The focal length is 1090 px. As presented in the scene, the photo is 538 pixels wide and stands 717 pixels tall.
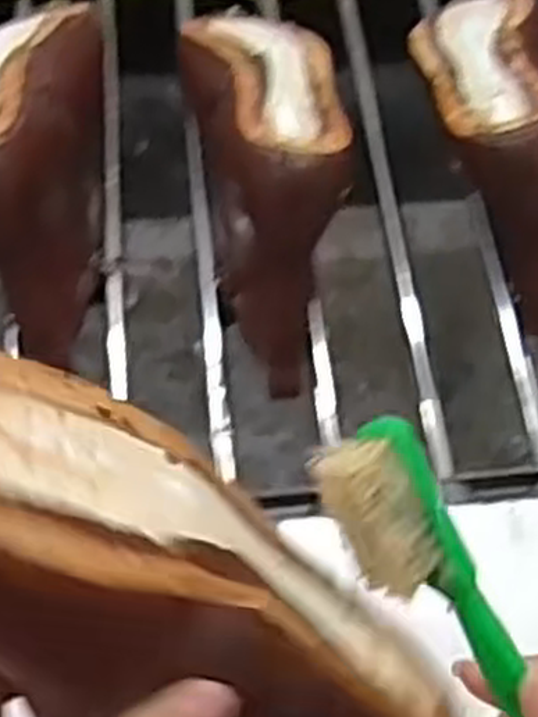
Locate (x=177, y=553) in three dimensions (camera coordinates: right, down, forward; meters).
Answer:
(-0.023, 0.050, 0.281)

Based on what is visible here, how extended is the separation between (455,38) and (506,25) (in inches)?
1.30

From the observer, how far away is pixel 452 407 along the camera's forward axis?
0.810 metres

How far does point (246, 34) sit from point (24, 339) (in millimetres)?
237

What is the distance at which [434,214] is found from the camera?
0.917m

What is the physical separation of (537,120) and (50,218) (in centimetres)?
27.6

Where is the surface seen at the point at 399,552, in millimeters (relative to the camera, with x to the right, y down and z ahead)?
(26, 38, 213)

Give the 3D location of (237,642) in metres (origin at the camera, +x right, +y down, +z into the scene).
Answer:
(-0.009, 0.081, 0.309)

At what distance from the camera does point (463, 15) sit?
2.334ft

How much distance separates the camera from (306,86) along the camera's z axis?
0.634m

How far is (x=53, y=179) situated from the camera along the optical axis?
0.637 metres

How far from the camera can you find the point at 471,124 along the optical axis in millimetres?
588

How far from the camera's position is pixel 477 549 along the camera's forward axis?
1.711 feet

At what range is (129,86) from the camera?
0.951m

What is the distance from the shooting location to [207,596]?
0.289 metres
